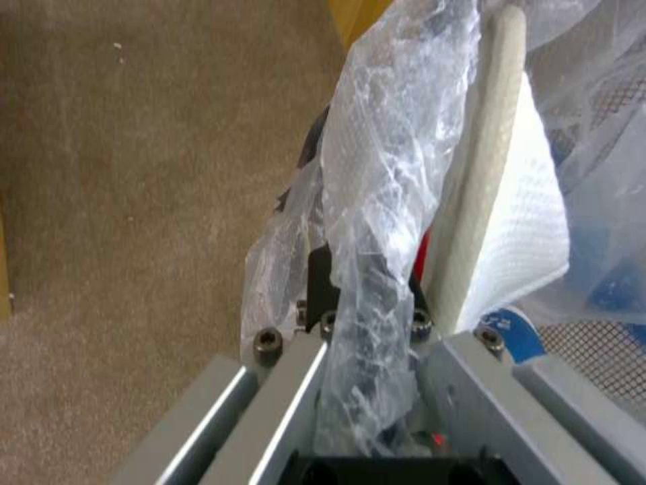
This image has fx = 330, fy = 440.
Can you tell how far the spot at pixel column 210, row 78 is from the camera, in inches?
Looks like 24.6 in.
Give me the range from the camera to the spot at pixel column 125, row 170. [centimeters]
The depth is 51.2 cm.
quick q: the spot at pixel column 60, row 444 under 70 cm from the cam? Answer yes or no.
Yes
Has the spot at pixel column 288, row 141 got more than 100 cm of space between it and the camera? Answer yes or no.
No
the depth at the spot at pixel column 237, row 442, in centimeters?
The camera is 6.6 cm from the spot at pixel column 237, row 442.
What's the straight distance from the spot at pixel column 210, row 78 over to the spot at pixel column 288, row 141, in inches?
6.8 in
